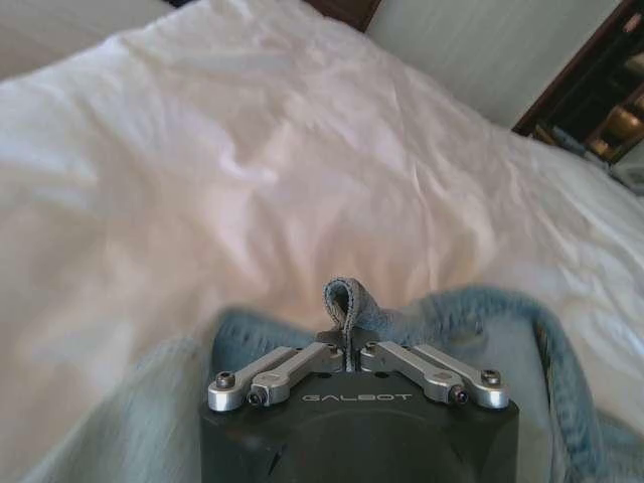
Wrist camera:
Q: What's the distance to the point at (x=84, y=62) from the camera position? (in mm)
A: 400mm
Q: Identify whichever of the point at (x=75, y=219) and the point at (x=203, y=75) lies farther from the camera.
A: the point at (x=203, y=75)
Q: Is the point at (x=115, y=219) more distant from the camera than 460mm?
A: no
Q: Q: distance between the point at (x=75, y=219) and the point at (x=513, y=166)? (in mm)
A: 1072mm
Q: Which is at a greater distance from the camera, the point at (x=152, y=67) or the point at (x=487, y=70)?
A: the point at (x=487, y=70)
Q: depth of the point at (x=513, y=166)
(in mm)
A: 1070mm
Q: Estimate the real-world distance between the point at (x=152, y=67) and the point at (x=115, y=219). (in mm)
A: 249mm
